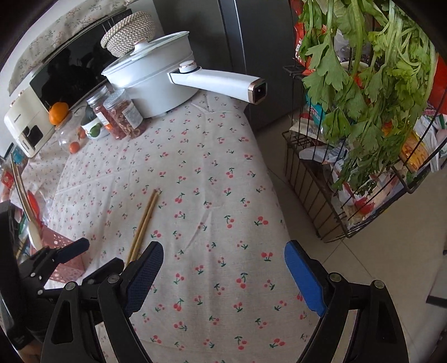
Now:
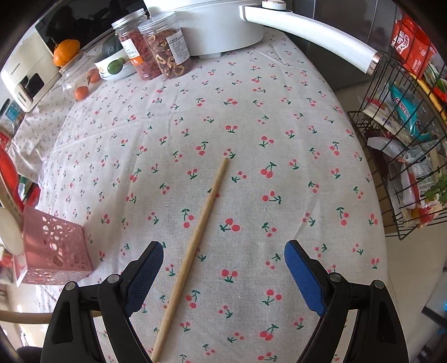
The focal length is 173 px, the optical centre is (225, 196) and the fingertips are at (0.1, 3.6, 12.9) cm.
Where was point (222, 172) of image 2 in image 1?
[153, 203]
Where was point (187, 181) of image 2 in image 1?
[136, 211]
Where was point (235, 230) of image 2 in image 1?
[158, 236]
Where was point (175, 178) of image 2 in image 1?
[130, 209]
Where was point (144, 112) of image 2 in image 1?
[115, 167]
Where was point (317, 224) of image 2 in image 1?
[208, 229]
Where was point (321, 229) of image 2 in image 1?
[211, 232]
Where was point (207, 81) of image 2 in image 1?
[154, 140]
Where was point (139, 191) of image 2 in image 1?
[112, 219]
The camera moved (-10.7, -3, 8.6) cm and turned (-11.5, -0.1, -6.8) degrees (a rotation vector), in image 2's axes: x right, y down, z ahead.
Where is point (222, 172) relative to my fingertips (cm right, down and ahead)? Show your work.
In image 1: (153, 203)
Lens distortion: too large to triangulate
Depth ~ 16.8 cm
Right of the camera = (x - centre x) * depth / focal length = (222 - 225) * 16.8 / 173 = -0.3 cm
Down from the camera = (y - centre y) * depth / focal length = (172 - 196) * 16.8 / 173 = -2.3 cm
From the fingertips = (right, down, depth) - fingertips = (-0.3, -2.3, 16.8) - (0.1, 3.6, 12.9) = (-0.4, -5.9, 3.9) cm
Would closing now pinch that exact spot? no
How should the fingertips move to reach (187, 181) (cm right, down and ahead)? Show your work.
In image 1: (136, 211)
Lens distortion: too large to triangulate
Depth ~ 17.1 cm
Right of the camera = (x - centre x) * depth / focal length = (187 - 225) * 17.1 / 173 = -3.8 cm
Down from the camera = (y - centre y) * depth / focal length = (181 - 196) * 17.1 / 173 = -1.5 cm
From the fingertips = (right, down, depth) - fingertips = (-3.8, -1.5, 17.1) - (0.1, 3.6, 12.9) = (-3.9, -5.1, 4.2) cm
Would closing now pinch that exact spot? no
